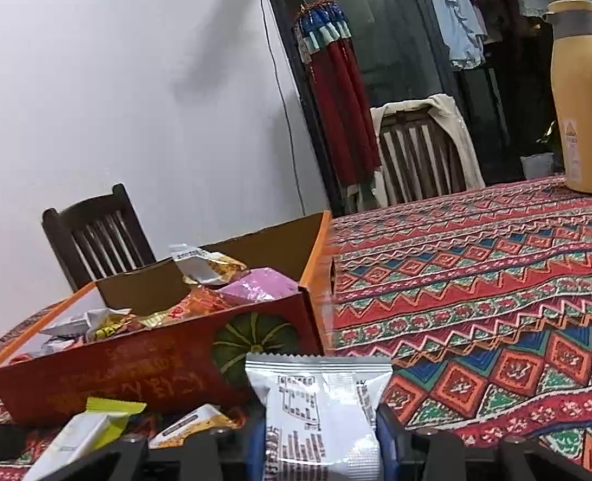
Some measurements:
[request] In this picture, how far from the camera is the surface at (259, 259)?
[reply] Roughly 448 mm
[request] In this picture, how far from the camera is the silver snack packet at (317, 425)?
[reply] Roughly 113 mm
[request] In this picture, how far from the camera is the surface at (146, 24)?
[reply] Roughly 1718 mm
